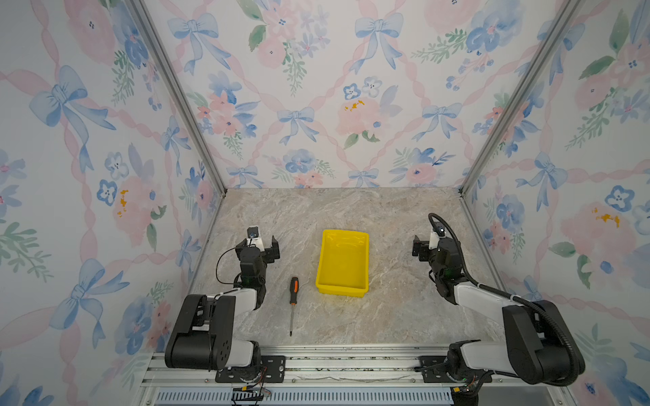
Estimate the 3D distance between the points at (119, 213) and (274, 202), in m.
0.612
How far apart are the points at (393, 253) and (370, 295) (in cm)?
20.2
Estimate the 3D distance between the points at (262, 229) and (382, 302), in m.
0.568
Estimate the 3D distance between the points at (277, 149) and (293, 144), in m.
0.072
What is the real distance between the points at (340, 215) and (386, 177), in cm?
29.8
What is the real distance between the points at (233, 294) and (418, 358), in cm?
60.3
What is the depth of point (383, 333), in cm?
82.2
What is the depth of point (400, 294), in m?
0.904
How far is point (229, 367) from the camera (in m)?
0.685
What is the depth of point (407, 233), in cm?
107.0
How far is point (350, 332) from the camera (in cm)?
82.7
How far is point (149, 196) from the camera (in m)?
0.752
